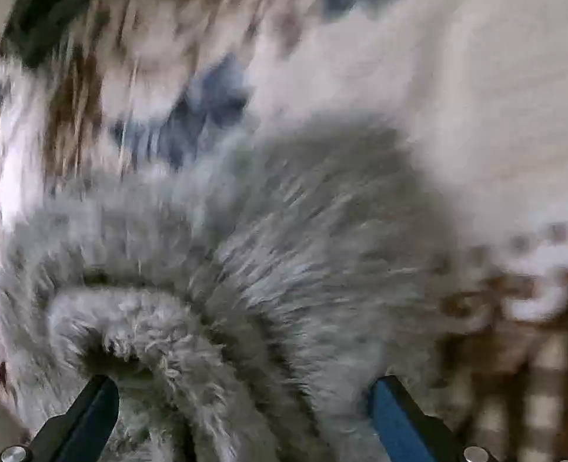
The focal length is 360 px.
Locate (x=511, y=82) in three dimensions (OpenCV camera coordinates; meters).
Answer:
(0.108, -0.073, 0.137)

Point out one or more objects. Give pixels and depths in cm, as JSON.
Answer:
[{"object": "pants", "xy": [223, 294], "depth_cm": 12.6}]

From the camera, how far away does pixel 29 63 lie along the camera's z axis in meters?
0.37

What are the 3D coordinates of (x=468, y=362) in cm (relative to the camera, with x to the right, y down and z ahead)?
(9.2, 6.0, 15.3)

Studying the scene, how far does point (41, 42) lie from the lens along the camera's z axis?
35.3 centimetres

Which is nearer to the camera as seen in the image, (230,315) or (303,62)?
(230,315)

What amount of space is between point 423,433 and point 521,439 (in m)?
0.11

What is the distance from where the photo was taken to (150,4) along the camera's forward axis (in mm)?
266

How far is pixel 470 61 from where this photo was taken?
146 millimetres

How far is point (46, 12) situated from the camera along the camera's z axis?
0.31m

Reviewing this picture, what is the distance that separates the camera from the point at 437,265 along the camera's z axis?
0.526 feet

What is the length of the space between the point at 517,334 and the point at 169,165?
0.24 metres

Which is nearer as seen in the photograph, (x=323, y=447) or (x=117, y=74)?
(x=323, y=447)

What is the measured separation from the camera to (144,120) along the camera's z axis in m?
0.27

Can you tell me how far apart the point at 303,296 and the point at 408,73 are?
0.406 ft

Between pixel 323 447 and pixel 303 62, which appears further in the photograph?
pixel 303 62

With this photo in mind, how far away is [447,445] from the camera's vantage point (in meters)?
0.07

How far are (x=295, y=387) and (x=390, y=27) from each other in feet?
0.58
